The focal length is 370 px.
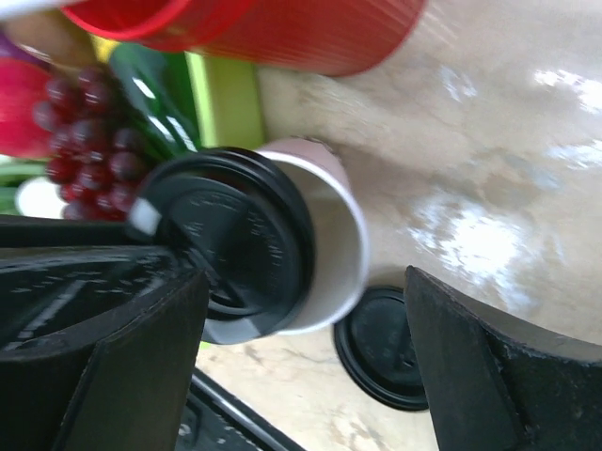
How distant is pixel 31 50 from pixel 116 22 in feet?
0.717

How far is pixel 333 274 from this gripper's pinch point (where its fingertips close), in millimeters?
30

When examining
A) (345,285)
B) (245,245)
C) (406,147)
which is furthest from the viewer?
(406,147)

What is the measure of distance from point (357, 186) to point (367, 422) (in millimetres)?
199

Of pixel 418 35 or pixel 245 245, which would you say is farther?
pixel 418 35

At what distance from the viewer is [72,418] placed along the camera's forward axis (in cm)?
6.4

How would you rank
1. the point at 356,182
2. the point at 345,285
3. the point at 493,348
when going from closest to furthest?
1. the point at 493,348
2. the point at 345,285
3. the point at 356,182

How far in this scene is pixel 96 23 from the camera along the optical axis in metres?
0.124

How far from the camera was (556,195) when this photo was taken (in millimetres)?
196

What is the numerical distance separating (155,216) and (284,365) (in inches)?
9.22

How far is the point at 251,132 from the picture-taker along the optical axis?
25.2 centimetres

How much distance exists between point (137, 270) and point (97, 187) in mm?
129

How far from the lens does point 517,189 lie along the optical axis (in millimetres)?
205

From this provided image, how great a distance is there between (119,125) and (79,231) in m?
0.131

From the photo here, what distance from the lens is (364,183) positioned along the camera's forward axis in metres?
0.251

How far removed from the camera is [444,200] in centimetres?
22.7

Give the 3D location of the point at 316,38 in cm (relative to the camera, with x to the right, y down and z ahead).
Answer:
(0.3, -8.1, 15.5)

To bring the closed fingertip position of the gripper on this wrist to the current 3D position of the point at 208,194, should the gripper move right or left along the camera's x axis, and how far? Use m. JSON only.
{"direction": "left", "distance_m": 0.037}

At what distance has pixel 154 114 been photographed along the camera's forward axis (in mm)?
252

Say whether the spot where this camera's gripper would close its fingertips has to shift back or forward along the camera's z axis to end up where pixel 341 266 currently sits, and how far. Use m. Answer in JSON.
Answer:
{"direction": "forward", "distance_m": 0.024}

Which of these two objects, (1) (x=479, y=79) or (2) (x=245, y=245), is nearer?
(2) (x=245, y=245)

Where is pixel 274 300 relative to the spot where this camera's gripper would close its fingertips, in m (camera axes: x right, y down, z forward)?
(-0.013, 0.010, 0.002)

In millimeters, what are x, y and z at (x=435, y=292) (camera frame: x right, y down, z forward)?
(39, 19, 112)

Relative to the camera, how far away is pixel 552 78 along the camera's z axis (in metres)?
0.183

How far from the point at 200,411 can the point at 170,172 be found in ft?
1.216

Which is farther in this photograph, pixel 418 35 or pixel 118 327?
pixel 418 35

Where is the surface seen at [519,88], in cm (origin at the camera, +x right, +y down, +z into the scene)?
(11.1, -7.5, 19.1)
